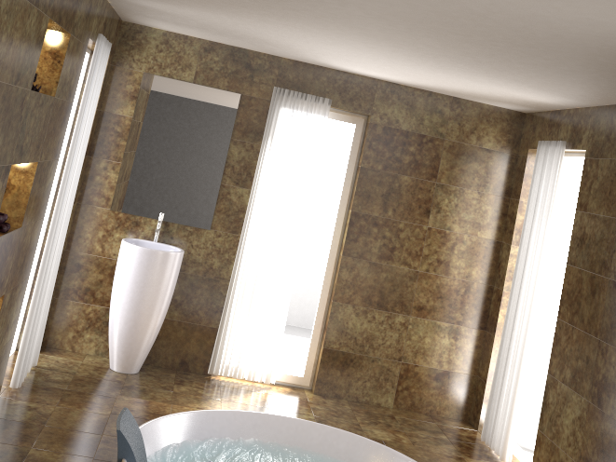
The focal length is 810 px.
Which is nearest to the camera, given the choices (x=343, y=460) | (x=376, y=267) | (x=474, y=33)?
(x=474, y=33)

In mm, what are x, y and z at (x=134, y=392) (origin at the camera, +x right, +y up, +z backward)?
(-1148, -1042, -5715)

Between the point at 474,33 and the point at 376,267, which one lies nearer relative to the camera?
the point at 474,33

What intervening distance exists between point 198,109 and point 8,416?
252 cm

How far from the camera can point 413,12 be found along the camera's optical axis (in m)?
3.59

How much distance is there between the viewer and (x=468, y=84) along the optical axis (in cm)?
558

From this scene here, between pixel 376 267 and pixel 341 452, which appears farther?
pixel 376 267

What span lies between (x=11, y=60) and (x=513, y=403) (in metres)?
4.11

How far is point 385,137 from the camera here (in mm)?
6435

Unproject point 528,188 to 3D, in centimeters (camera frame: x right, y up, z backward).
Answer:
(175, 33, -641)

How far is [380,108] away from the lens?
21.0ft

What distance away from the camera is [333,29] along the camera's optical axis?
14.7 feet

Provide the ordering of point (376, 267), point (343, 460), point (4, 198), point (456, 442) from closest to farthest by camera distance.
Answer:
1. point (4, 198)
2. point (343, 460)
3. point (456, 442)
4. point (376, 267)

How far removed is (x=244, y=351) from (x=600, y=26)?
13.4ft

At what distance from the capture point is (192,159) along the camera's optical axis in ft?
20.6

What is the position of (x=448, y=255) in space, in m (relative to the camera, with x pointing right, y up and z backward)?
(1.13, -0.19, -6.60)

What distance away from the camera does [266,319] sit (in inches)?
253

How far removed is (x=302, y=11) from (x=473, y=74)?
146cm

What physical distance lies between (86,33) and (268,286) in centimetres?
250

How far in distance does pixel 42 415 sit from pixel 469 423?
332cm

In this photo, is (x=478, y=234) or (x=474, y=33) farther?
(x=478, y=234)

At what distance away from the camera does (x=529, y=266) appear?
592 cm

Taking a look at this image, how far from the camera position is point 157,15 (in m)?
5.43
